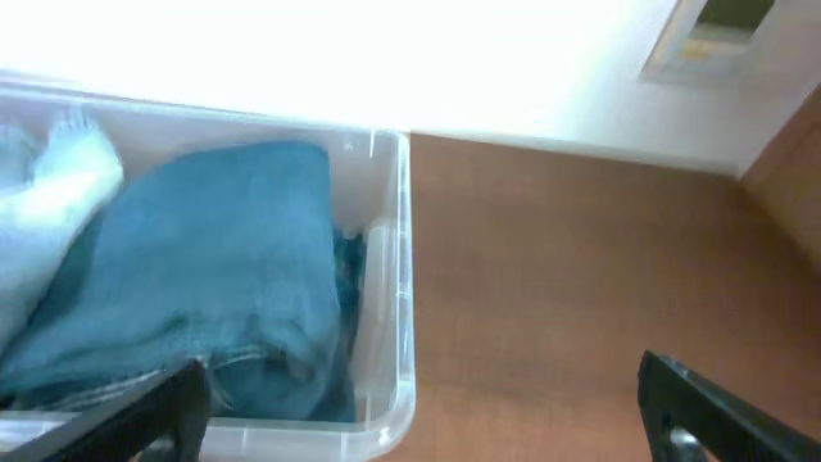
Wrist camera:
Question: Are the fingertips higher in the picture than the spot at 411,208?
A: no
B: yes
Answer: A

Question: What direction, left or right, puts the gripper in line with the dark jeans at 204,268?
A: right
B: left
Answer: B

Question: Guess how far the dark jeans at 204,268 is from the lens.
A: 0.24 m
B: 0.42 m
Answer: A

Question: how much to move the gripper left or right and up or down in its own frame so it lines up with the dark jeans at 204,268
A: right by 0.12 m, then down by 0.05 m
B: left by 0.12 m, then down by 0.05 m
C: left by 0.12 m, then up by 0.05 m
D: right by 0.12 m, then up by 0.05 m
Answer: B

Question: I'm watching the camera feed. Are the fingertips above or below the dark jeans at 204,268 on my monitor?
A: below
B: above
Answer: A

